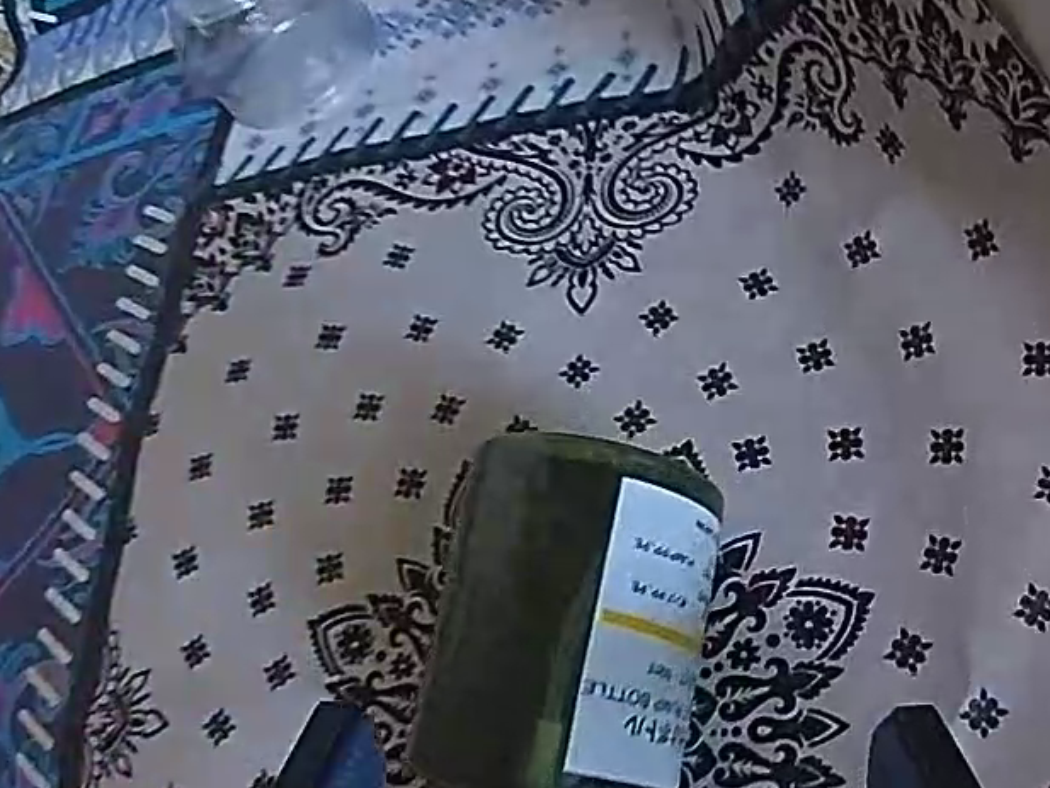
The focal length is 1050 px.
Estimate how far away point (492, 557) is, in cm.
14.7
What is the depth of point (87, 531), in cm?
21.9
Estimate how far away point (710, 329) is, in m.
0.195
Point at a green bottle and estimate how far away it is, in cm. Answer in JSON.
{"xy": [557, 702], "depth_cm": 13.5}
